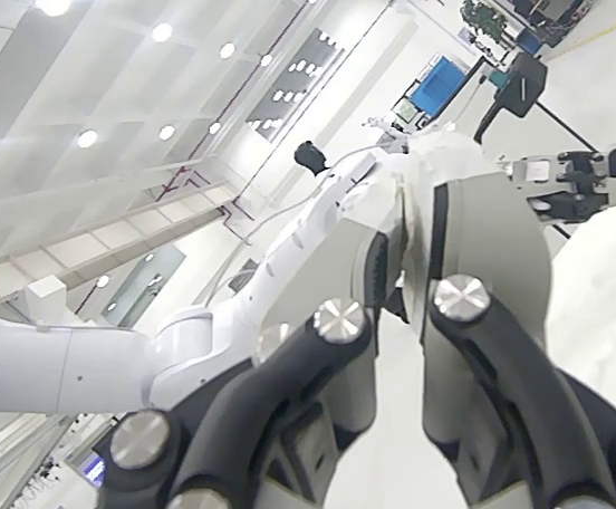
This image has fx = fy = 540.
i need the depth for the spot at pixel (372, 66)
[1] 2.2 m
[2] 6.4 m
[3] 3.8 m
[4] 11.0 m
2
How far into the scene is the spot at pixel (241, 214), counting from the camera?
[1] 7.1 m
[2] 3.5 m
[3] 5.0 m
1
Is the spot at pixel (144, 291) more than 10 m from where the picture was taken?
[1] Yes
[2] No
2
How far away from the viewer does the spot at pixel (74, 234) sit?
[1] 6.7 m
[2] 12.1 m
1
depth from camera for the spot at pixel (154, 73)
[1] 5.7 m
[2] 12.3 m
1
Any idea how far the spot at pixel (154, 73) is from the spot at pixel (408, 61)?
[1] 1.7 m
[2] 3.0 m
2
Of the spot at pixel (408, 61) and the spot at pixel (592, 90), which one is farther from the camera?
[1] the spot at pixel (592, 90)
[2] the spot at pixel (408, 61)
2
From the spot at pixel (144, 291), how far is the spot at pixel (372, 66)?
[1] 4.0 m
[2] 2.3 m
1
